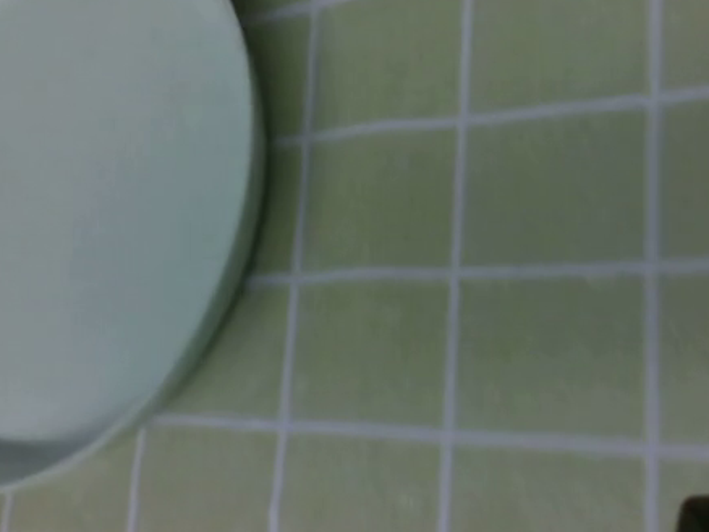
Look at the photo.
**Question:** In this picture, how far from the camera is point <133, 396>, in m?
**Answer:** 0.286 metres.

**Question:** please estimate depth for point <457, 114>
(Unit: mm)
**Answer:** 261 millimetres.

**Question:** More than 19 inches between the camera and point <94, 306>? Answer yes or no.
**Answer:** No.

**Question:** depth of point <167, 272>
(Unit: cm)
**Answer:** 29.2 centimetres.

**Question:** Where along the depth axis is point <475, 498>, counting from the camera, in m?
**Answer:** 0.232 metres.

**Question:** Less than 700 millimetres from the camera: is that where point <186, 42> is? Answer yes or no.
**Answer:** Yes.

